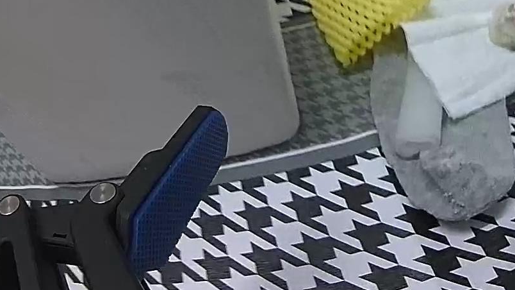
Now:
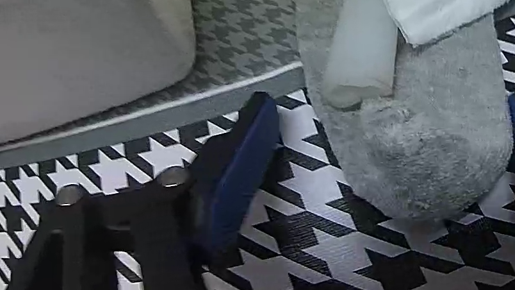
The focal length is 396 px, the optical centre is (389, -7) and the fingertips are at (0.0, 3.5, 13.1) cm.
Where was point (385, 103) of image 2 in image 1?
[437, 149]
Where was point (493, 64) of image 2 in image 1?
[505, 130]
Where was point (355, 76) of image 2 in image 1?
[416, 136]
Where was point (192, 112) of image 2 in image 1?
[297, 161]
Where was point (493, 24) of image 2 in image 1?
[505, 105]
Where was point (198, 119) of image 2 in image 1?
[302, 165]
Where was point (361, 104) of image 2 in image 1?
[419, 154]
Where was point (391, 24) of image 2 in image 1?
[438, 104]
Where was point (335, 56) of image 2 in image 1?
[402, 124]
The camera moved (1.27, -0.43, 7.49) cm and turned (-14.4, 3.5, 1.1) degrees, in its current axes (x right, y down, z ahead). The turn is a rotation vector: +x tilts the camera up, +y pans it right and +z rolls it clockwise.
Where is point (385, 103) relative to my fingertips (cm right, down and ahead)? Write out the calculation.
In image 1: (437, 149)
Lens distortion: too large to triangulate
Depth by eye ≈ 11.2 cm
Right of the camera = (x - centre x) × depth / focal length = (385 - 389) × 11.2 / 396 = -0.1 cm
Down from the camera = (y - centre y) × depth / focal length = (103 - (-7)) × 11.2 / 396 = 3.1 cm
Offset = (right, down, depth) - fingertips = (-0.1, 3.1, 11.2) - (0.0, 3.5, 13.1) = (-0.1, -0.4, -1.9) cm
Would closing now pinch that exact spot? yes
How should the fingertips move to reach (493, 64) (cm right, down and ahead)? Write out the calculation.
In image 1: (505, 130)
Lens distortion: too large to triangulate
Depth by eye ≈ 12.6 cm
Right of the camera = (x - centre x) × depth / focal length = (493 - 389) × 12.6 / 396 = 3.3 cm
Down from the camera = (y - centre y) × depth / focal length = (64 - (-7)) × 12.6 / 396 = 2.3 cm
Offset = (right, down, depth) - fingertips = (3.3, 2.3, 12.6) - (0.0, 3.5, 13.1) = (3.3, -1.2, -0.5) cm
Would closing now pinch that exact spot? maybe
